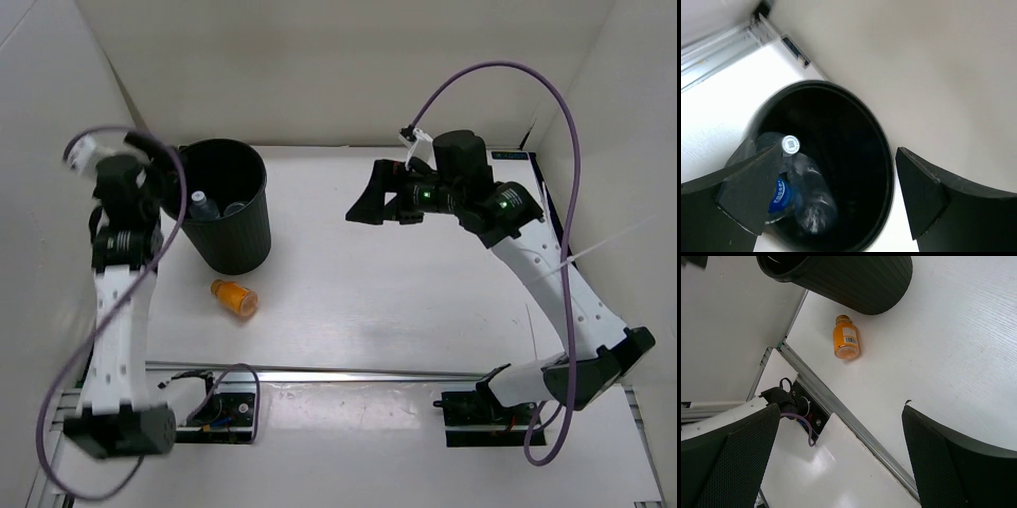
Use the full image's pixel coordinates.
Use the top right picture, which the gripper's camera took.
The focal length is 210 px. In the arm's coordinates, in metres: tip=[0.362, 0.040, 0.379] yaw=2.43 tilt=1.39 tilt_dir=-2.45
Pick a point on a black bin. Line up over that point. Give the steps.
Black bin: pixel (854, 157)
Spot straight below the gripper: (715, 196)
Offset right in the picture ≈ 0.176 m
Offset up in the picture ≈ 0.070 m
Picture right, in the arm's axes = (cos(yaw), sin(yaw)) = (cos(2.43), sin(2.43)) = (-0.757, 0.653)
Picture up, in the arm's axes = (-sin(yaw), cos(yaw)) = (-0.653, -0.757)
Move = offset right × picture right + offset up × picture up = 0.176 × (-0.757, 0.653) + 0.070 × (-0.653, -0.757) = (-0.179, 0.062) m
Target = tip + move = (0.362, 0.040) + (-0.179, 0.062) = (0.183, 0.102) m
Length of the move = √((-0.179)² + 0.062²) = 0.189 m
Lined up before moving (within 0.02 m)? 0.189 ≥ 0.02, so no
